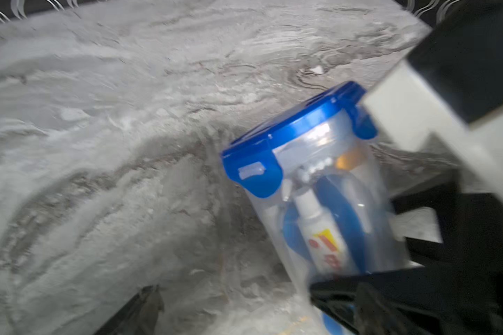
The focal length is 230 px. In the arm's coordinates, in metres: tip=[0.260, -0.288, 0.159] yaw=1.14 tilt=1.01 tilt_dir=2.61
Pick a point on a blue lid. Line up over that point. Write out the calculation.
Blue lid: at (297, 125)
Going straight down, the gripper lands at: (232, 307)
Gap right in the image ≈ 0.014 m
Gap up in the image ≈ 0.066 m
Image right, in the arm's axes = (cos(yaw), sin(yaw)) = (cos(1.14), sin(1.14)) = (0.418, 0.909)
Image up, in the arm's axes = (-sin(yaw), cos(yaw)) = (-0.909, 0.418)
Move = gap right × image right + gap up × image up = 0.014 × (0.418, 0.909) + 0.066 × (-0.909, 0.418) = (-0.054, 0.040) m
Target = tip + move = (0.260, -0.288) + (-0.054, 0.040) = (0.206, -0.248) m
Length of the move = √((-0.054)² + 0.040²) = 0.067 m
Lined up already (within 0.02 m)? 0.067 ≥ 0.02, so no
